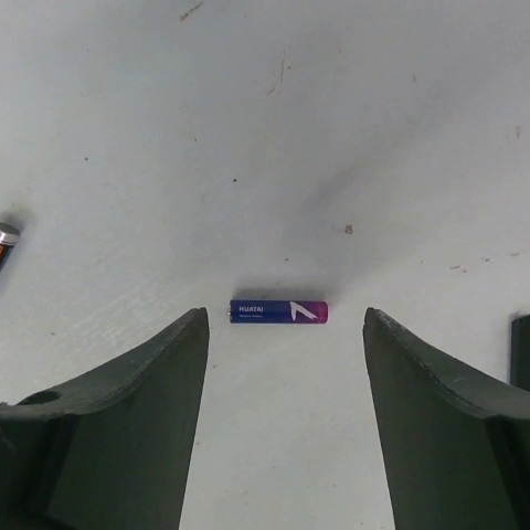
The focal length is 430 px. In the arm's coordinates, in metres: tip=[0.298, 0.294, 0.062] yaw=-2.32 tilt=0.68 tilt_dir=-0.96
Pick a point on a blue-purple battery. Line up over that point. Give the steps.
Blue-purple battery: pixel (245, 311)
Where the gripper would land: (270, 284)
Gap right in the image ~ -0.012 m
Gap up in the image ~ -0.009 m
Image right, in the arm's axes = (cos(yaw), sin(yaw)) = (cos(-2.32), sin(-2.32)) = (-0.681, -0.732)
Image up, in the arm's axes = (-sin(yaw), cos(yaw)) = (0.732, -0.681)
Move = gap right * image right + gap up * image up = -0.012 * (-0.681, -0.732) + (-0.009) * (0.732, -0.681) = (0.002, 0.015) m
New position = tip + move = (0.298, 0.294) + (0.002, 0.015) = (0.300, 0.309) m
Distance to move = sqrt(0.002**2 + 0.015**2) = 0.015 m
Lined up before the move (within 0.02 m)? 0.015 < 0.02, so yes
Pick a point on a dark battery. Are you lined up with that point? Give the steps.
Dark battery: pixel (2, 236)
Where the gripper would land: (270, 284)
Gap right in the image ~ -0.102 m
Gap up in the image ~ 0.026 m
Image right, in the arm's axes = (cos(yaw), sin(yaw)) = (cos(-2.32), sin(-2.32)) = (-0.681, -0.732)
Image up, in the arm's axes = (-sin(yaw), cos(yaw)) = (0.732, -0.681)
Move = gap right * image right + gap up * image up = -0.102 * (-0.681, -0.732) + 0.026 * (0.732, -0.681) = (0.088, 0.057) m
New position = tip + move = (0.298, 0.294) + (0.088, 0.057) = (0.386, 0.351) m
Distance to move = sqrt(0.088**2 + 0.057**2) = 0.105 m
Lined up (within 0.02 m)? 0.105 >= 0.02, so no
